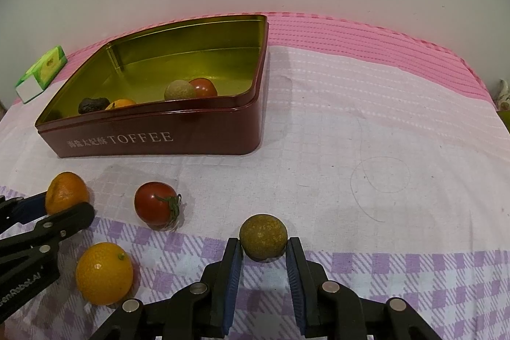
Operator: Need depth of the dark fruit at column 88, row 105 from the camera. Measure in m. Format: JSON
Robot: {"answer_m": 0.167}
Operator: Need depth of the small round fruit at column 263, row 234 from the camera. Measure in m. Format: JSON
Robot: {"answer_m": 0.111}
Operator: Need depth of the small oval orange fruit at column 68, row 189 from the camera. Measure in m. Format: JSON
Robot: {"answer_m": 0.115}
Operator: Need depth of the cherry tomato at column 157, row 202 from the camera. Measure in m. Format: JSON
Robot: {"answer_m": 0.120}
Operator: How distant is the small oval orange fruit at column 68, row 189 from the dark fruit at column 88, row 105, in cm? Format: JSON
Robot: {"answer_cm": 10.6}
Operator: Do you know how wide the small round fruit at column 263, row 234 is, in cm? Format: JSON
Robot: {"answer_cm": 2.5}
